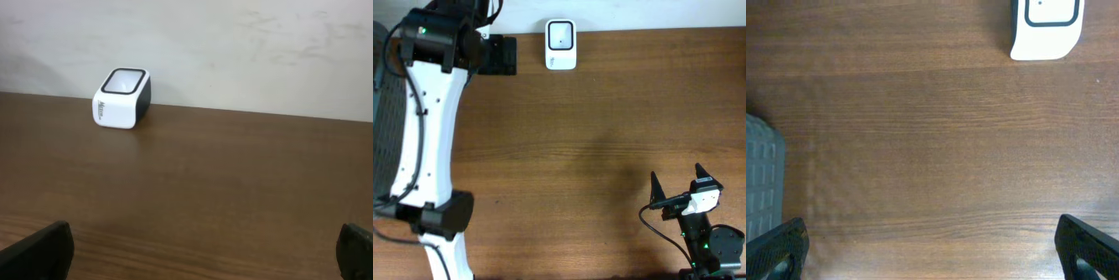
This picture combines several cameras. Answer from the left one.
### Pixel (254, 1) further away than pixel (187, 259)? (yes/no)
yes

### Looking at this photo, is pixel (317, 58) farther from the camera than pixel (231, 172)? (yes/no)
yes

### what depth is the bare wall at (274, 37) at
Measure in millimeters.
536 millimeters

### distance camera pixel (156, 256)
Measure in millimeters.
290 millimeters

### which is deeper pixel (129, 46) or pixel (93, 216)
pixel (129, 46)

